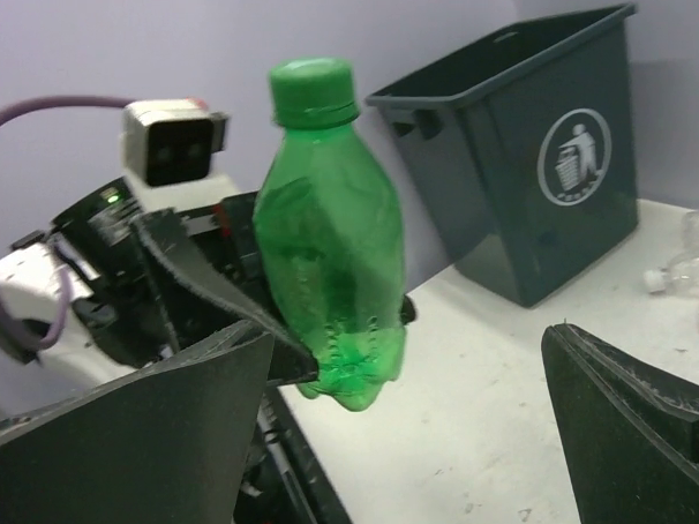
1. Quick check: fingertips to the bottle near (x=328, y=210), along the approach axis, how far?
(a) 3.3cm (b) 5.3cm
b
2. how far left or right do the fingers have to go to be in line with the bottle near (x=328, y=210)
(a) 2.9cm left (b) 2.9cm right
a
